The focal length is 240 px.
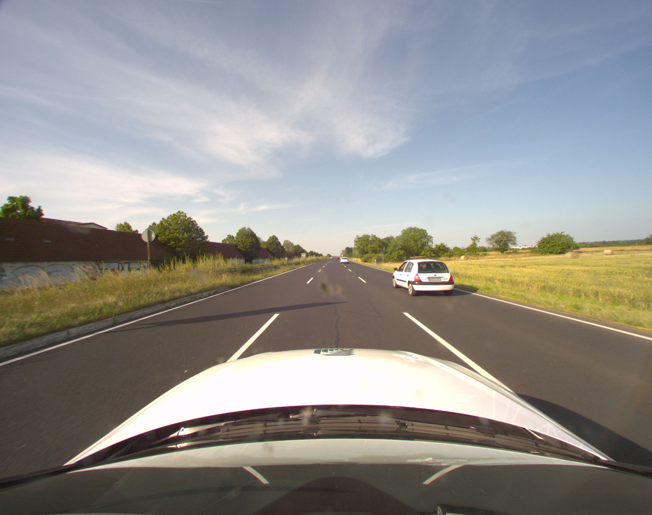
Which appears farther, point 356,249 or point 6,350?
point 356,249

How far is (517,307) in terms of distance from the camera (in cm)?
698

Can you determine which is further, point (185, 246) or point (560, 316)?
point (185, 246)

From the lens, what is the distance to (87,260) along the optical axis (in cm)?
2681

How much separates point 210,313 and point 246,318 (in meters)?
1.46

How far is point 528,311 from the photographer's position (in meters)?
6.51

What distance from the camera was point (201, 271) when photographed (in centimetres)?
1376

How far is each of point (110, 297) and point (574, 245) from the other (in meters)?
101

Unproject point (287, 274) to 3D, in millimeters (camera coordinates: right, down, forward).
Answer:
(-4002, 1727, 22436)

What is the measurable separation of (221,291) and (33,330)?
7.14m

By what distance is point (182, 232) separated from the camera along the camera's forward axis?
138 feet

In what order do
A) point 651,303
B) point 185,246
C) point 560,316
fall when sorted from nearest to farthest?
point 560,316 < point 651,303 < point 185,246

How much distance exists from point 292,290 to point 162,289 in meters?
5.07

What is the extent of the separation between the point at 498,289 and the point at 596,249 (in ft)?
329

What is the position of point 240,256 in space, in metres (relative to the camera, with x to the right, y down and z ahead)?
(-25.31, 0.18, 68.75)

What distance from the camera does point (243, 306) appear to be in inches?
315

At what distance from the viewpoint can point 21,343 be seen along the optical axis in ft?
14.0

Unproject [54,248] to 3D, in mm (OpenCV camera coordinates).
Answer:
(-27821, -738, 24609)

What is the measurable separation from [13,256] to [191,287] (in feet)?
78.2

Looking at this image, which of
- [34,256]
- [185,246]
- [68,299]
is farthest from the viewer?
[185,246]

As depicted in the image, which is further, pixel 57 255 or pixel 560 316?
pixel 57 255

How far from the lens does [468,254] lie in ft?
259

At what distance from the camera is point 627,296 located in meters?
8.36
